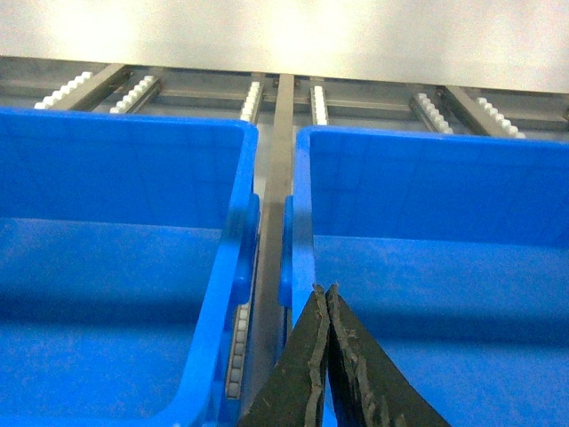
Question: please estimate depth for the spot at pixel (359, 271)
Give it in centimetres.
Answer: About 45 centimetres.

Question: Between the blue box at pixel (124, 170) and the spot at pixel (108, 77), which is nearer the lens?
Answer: The blue box at pixel (124, 170).

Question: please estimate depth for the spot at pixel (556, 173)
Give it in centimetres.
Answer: About 42 centimetres.

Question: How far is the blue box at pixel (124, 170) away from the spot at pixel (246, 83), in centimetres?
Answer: About 67 centimetres.

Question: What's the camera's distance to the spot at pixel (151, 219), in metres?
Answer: About 0.48 metres.

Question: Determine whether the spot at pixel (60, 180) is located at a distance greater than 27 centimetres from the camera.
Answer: Yes.

